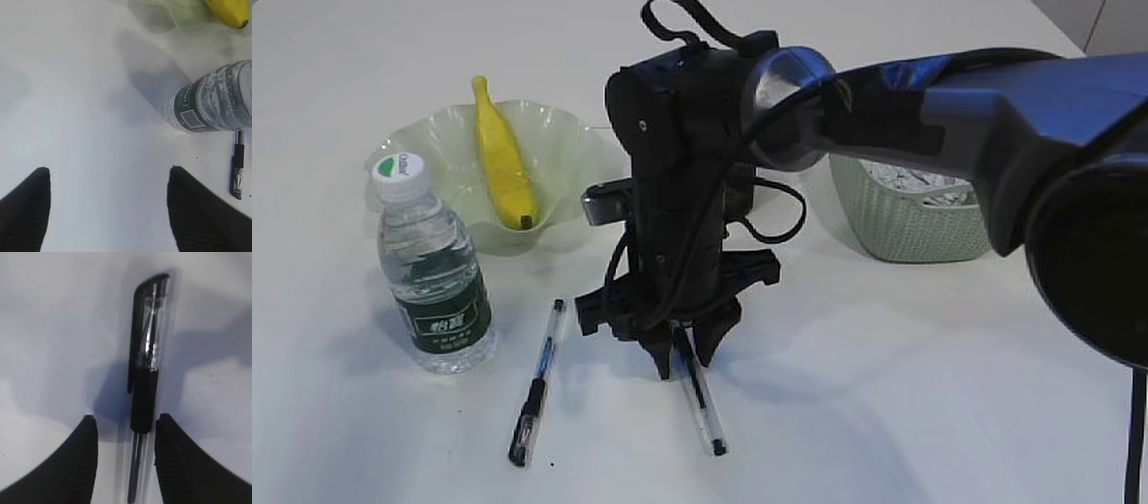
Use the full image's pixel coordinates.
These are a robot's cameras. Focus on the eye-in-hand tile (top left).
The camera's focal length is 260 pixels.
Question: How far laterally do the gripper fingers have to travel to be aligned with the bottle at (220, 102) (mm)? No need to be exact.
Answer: Roughly 95 mm right.

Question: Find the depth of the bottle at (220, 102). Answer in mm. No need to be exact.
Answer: 218 mm, roughly.

